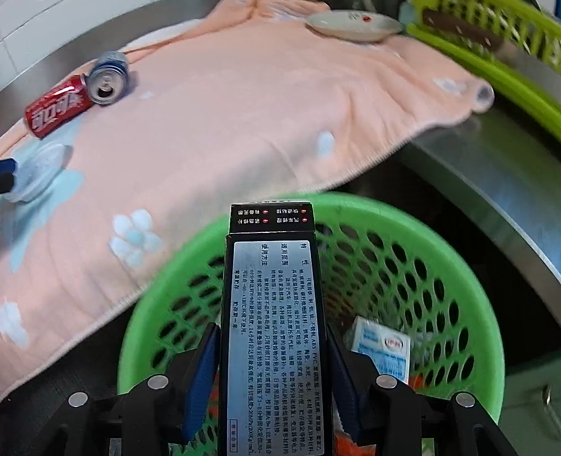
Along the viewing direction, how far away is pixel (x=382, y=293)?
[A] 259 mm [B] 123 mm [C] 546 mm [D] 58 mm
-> A
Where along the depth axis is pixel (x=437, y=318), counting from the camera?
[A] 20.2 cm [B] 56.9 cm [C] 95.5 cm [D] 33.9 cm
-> A
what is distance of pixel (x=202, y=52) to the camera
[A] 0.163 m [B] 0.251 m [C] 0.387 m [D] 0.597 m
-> C
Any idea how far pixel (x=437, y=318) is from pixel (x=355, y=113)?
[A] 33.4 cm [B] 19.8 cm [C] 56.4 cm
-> B
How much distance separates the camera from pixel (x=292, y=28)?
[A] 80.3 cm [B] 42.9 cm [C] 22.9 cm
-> B
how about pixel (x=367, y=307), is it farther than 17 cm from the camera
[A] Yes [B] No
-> A
